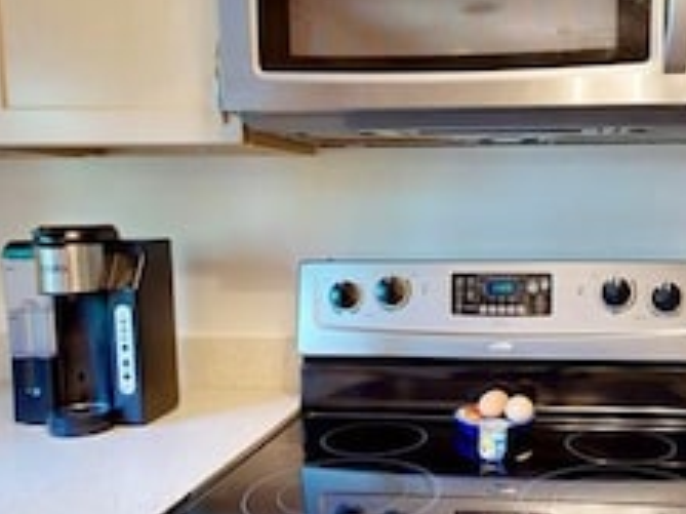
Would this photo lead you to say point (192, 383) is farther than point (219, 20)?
Yes

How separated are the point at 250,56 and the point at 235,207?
0.50 meters

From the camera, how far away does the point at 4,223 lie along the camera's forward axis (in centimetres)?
181

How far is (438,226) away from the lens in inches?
60.4

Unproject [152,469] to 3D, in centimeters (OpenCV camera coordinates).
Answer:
(-26, 30, 120)

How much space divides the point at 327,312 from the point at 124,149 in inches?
18.3

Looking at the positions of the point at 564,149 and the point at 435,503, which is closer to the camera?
the point at 435,503

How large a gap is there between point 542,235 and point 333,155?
16.8 inches

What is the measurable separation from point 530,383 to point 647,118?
48 cm

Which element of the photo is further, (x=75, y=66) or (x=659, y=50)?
(x=75, y=66)

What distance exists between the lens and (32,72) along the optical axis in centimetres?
140

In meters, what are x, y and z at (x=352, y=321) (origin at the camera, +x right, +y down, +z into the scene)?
(0.03, 0.11, 1.42)

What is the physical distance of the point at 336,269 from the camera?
56.2 inches

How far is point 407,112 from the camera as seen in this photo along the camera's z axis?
117cm

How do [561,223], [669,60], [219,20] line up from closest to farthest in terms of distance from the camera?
1. [669,60]
2. [219,20]
3. [561,223]

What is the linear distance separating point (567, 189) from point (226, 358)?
2.44 feet

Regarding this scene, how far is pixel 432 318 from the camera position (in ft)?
4.51

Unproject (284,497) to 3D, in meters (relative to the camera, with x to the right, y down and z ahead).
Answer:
(-0.07, 0.31, 1.08)

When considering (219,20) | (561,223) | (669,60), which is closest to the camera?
(669,60)

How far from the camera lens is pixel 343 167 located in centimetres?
159

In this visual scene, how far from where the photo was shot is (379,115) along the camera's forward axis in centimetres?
120

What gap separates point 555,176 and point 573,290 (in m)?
0.26

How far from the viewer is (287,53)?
1.18 metres
